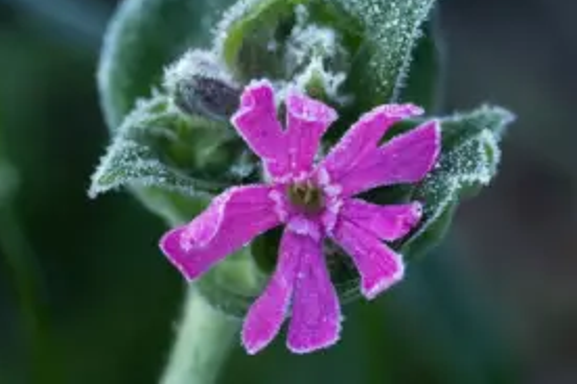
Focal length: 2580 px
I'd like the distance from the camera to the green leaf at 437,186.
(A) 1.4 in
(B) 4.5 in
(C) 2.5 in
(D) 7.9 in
(D)
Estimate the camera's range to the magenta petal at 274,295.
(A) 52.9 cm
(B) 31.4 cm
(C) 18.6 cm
(C)
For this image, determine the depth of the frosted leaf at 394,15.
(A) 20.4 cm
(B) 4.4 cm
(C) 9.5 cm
(A)
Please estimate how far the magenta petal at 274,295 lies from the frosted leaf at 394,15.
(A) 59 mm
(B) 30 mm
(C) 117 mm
(B)
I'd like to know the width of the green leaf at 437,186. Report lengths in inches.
0.3 in.
